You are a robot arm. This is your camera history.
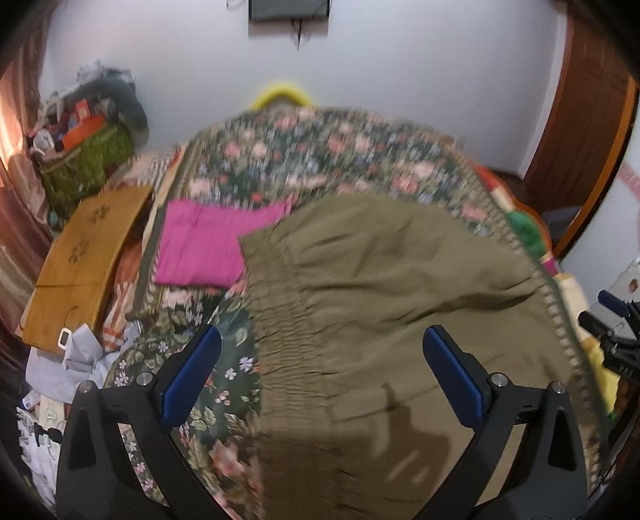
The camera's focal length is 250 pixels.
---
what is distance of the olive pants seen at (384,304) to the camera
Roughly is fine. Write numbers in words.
Ten inches
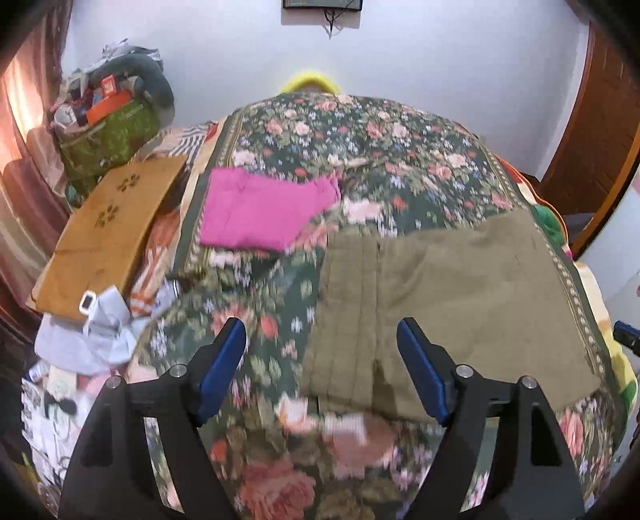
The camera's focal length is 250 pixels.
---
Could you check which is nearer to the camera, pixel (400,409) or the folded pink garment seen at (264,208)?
Pixel (400,409)
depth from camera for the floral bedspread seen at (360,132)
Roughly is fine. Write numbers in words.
Twenty-two inches
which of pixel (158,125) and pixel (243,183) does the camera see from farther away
Pixel (158,125)
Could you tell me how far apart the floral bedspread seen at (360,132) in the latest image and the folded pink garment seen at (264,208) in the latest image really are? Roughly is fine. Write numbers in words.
Fourteen inches
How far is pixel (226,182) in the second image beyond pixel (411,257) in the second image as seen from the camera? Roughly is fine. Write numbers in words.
Seven inches
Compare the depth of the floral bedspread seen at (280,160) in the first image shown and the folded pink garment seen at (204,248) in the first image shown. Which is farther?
The floral bedspread
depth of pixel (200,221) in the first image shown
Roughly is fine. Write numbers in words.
Sixteen inches
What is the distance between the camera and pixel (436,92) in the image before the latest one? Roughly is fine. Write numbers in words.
Forty-seven inches
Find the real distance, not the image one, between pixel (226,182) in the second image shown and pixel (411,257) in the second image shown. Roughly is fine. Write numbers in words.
Fourteen inches
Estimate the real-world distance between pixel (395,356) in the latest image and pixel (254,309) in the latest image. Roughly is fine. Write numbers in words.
Five inches
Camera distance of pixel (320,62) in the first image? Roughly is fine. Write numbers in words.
Forty inches
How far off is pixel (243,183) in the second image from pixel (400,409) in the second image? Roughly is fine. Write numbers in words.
Sixteen inches
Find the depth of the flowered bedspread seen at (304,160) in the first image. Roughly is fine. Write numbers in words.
Twenty-two inches
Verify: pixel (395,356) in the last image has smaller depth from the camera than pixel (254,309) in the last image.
Yes
